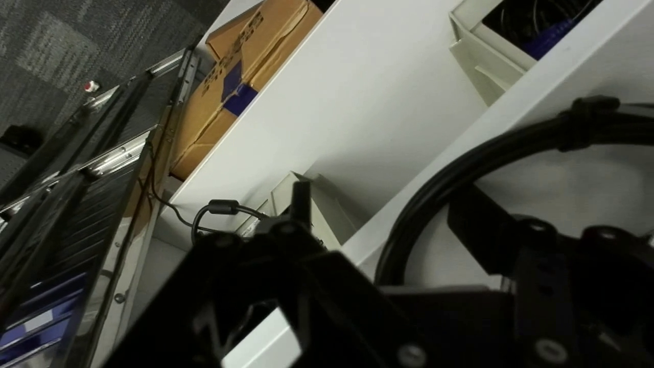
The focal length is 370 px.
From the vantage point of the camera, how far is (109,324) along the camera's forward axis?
367mm

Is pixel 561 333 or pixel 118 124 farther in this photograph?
pixel 118 124

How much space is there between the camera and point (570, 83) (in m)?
0.155

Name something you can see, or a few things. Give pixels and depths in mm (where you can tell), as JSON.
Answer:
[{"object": "dark wrap", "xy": [582, 122], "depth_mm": 144}, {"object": "flat white shelf", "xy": [587, 189], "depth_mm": 183}, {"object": "black cable", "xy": [421, 217]}]

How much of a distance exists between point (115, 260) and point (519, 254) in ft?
1.450

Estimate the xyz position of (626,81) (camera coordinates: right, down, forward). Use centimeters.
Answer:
(12.6, -4.4, 15.9)

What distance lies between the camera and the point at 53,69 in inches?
48.99

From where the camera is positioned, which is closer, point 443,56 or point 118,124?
point 443,56

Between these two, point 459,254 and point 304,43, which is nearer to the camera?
point 459,254

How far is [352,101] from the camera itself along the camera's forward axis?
52.6 centimetres

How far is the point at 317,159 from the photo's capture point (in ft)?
1.832

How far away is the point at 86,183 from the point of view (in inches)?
25.14

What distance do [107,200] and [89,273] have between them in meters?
0.161

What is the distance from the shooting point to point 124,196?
52.1 cm

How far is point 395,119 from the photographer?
1.808 feet

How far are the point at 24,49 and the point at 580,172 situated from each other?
5.099 ft

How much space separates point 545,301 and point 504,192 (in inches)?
4.07

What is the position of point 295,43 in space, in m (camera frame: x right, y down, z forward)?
(-0.050, -0.217, 0.575)
